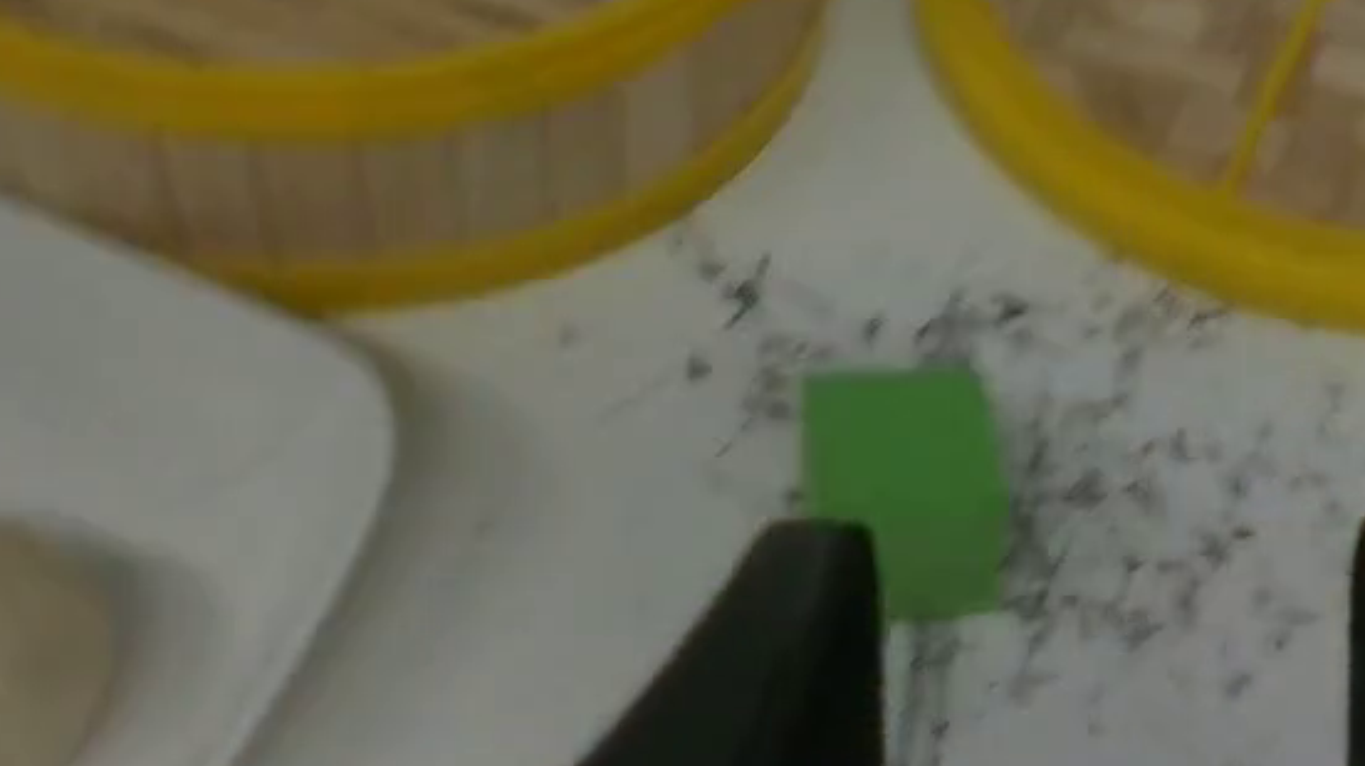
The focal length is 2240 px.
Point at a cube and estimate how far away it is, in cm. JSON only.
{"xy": [898, 423], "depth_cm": 41.1}
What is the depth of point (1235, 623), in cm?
42.6
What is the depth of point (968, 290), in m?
0.484
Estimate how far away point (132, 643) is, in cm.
39.6
